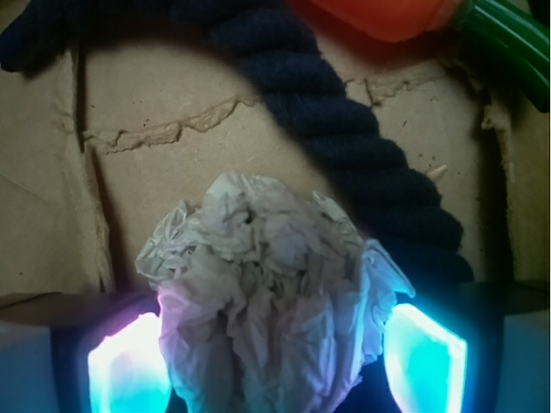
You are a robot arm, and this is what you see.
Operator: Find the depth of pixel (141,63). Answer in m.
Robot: 0.075
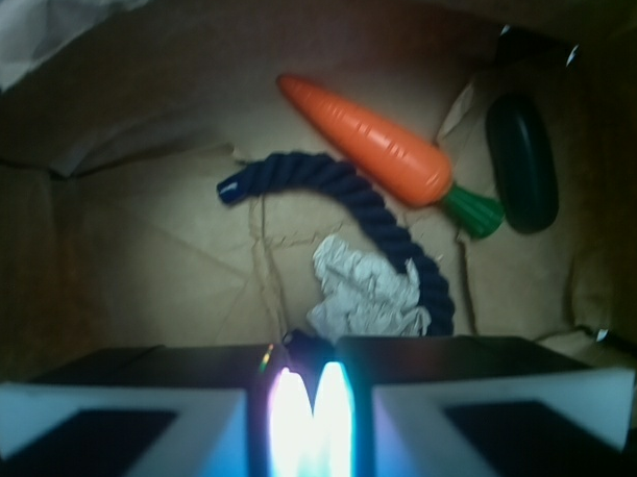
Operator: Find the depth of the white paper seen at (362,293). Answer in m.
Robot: 0.181
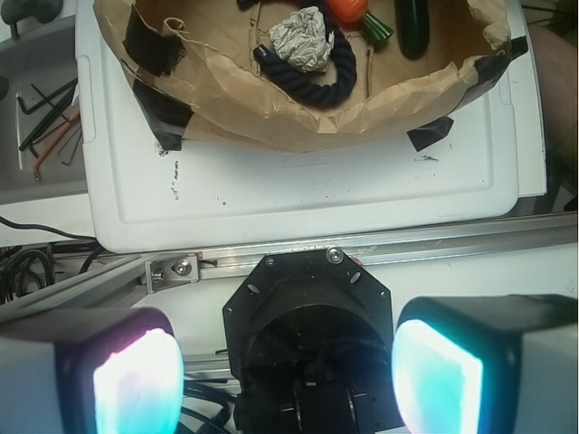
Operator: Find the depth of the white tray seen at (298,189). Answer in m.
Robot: 0.274
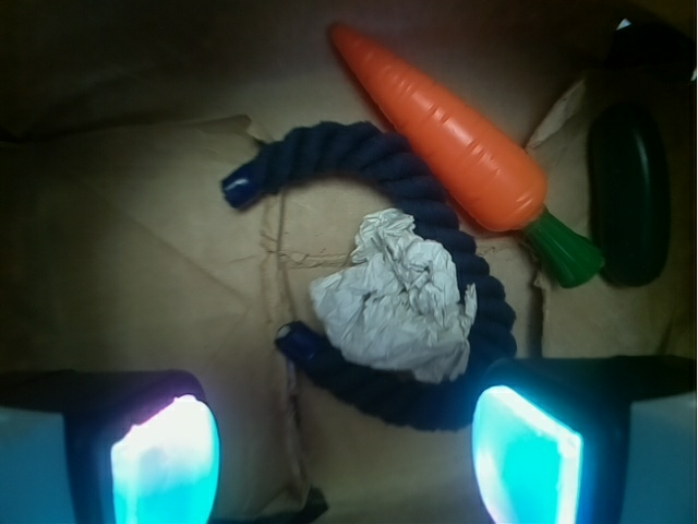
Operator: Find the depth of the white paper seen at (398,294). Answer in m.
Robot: 0.115
